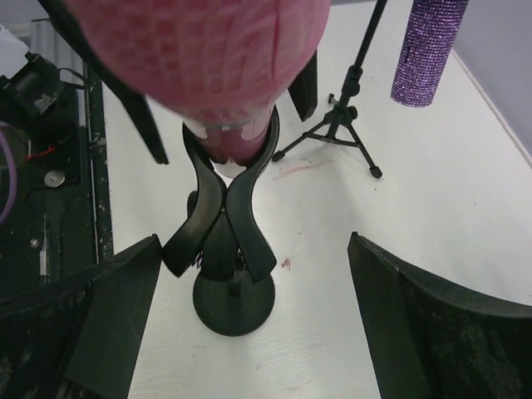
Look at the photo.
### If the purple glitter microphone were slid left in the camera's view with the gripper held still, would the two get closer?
yes

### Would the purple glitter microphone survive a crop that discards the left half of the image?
yes

